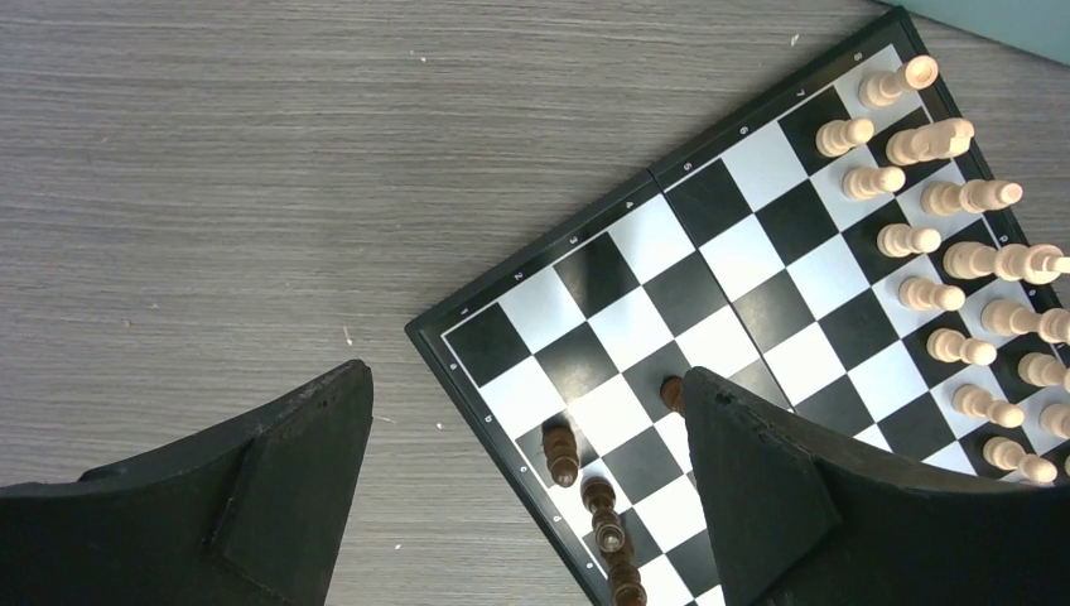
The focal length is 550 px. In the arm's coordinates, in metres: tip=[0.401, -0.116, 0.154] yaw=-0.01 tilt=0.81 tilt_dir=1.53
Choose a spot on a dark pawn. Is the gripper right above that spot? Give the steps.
Dark pawn: at (559, 438)
Going straight down, the gripper lands at: (521, 326)
Error right in the image ≈ 0.019 m
Error up in the image ≈ -0.055 m
Image right, in the arm's axes = (cos(yaw), sin(yaw)) = (cos(-0.01), sin(-0.01)) = (1.000, -0.010)
Image up, in the arm's axes = (-sin(yaw), cos(yaw)) = (0.010, 1.000)
Move = error right · image right + error up · image up = 0.019 · (1.000, -0.010) + (-0.055) · (0.010, 1.000) = (0.018, -0.055) m
Target = tip + move = (0.401, -0.116) + (0.018, -0.055) = (0.419, -0.171) m
Length of the move = √(0.018² + (-0.055)²) = 0.058 m
Lined up (within 0.02 m)? 0.058 ≥ 0.02, so no
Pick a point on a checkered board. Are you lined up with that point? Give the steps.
Checkered board: at (718, 270)
Going straight down, the gripper lands at: (521, 326)
Error right in the image ≈ 0.097 m
Error up in the image ≈ 0.027 m
Image right, in the arm's axes = (cos(yaw), sin(yaw)) = (cos(-0.01), sin(-0.01)) = (1.000, -0.010)
Image up, in the arm's axes = (-sin(yaw), cos(yaw)) = (0.010, 1.000)
Move = error right · image right + error up · image up = 0.097 · (1.000, -0.010) + 0.027 · (0.010, 1.000) = (0.097, 0.026) m
Target = tip + move = (0.401, -0.116) + (0.097, 0.026) = (0.498, -0.090) m
Length of the move = √(0.097² + 0.026²) = 0.100 m
Lined up (within 0.02 m)? 0.100 ≥ 0.02, so no
